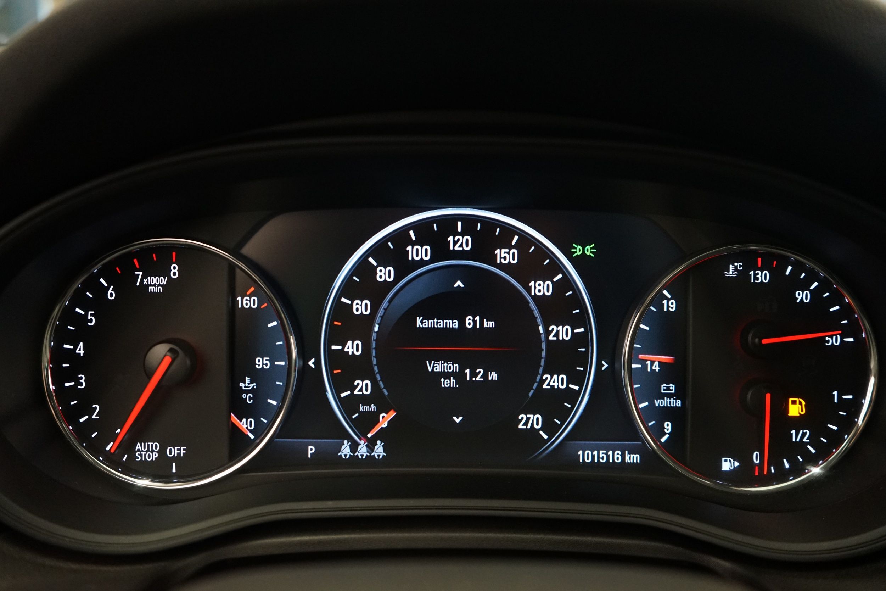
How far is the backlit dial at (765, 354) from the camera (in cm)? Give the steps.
Opposite edges: (622, 369), (877, 369)
Actual size ≈ 9.9 cm
Size in pixels = 877 - 622 = 255 px
Focal length ≈ 790 px
Distance from the camera = focal length * actual size / size in pixels = 790 * 9.9 / 255 = 30.7 cm
